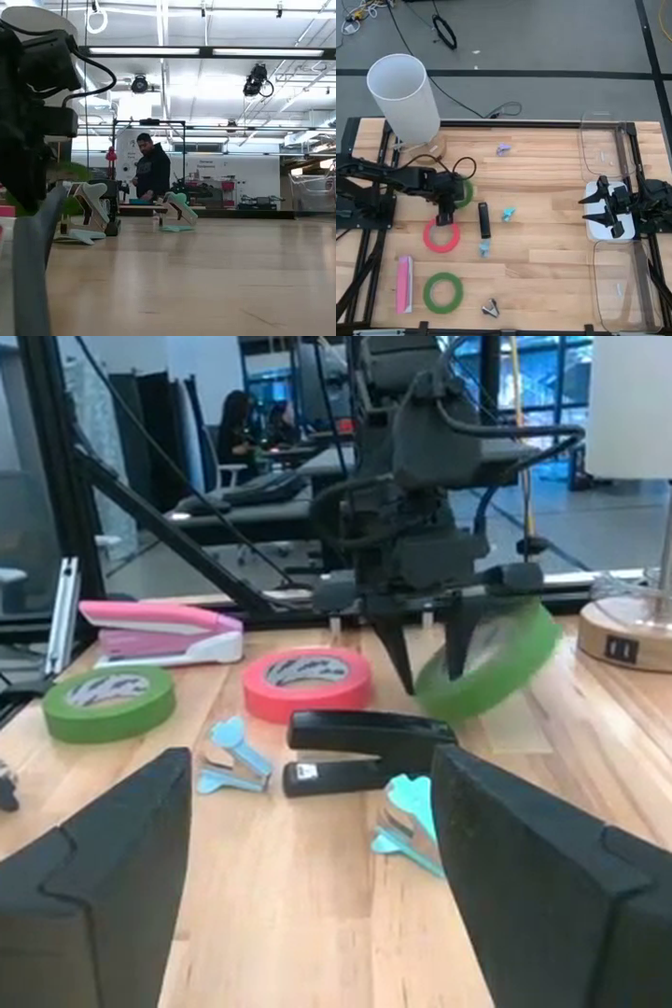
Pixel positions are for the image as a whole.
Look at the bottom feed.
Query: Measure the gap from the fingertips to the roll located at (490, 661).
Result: The distance from the fingertips to the roll located at (490, 661) is 0.387 meters.
